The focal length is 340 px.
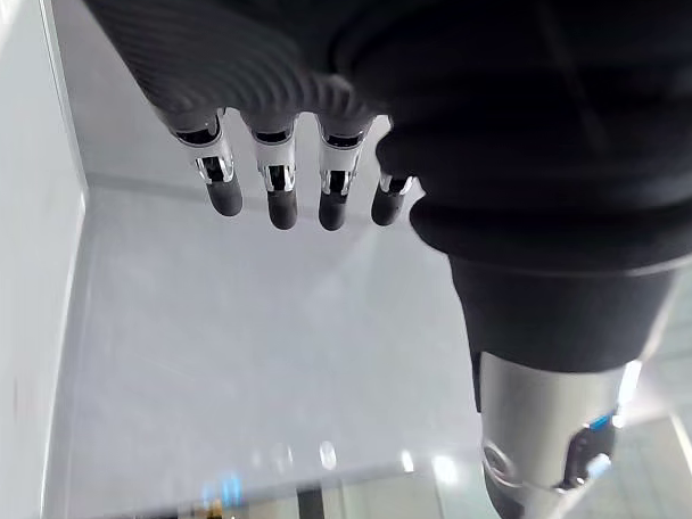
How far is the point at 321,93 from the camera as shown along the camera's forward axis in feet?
0.294

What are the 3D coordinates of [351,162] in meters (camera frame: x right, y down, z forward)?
(0.002, -0.049, 0.176)

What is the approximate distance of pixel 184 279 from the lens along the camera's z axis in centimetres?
64.4

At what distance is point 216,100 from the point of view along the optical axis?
97 mm

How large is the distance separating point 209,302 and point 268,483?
0.330m

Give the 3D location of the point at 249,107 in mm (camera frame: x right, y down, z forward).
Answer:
(-28, -43, 100)

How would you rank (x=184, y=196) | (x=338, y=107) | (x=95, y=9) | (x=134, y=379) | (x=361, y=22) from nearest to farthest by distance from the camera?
1. (x=361, y=22)
2. (x=95, y=9)
3. (x=338, y=107)
4. (x=134, y=379)
5. (x=184, y=196)

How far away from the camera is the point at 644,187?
0.151ft

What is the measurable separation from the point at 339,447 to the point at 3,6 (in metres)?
0.706

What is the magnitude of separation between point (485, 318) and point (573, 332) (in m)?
0.015

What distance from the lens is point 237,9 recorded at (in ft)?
0.226

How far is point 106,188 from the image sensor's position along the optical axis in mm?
653

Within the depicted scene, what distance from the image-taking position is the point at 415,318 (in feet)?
2.712

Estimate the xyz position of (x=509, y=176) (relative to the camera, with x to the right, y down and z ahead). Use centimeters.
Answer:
(2.4, -1.2, 5.1)

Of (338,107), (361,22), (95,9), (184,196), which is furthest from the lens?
(184,196)

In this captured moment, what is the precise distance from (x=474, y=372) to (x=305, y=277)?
66.2cm

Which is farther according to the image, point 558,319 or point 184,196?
point 184,196

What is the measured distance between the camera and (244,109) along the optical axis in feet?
0.340

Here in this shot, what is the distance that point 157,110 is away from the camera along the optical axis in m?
0.111

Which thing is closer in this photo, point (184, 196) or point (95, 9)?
point (95, 9)

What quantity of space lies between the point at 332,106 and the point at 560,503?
0.149m

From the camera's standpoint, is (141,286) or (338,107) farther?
(141,286)

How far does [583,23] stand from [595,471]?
0.414 ft
